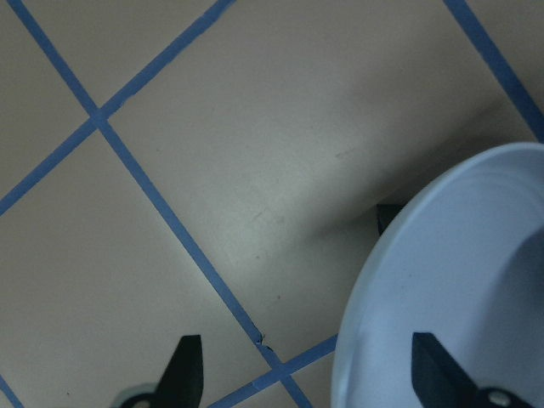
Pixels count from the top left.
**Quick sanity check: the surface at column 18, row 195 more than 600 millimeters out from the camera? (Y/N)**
N

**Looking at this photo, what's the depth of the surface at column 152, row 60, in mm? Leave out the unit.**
278

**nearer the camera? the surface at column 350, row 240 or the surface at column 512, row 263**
surface at column 512, row 263

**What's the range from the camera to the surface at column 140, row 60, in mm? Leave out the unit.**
280

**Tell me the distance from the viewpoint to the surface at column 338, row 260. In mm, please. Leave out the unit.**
275

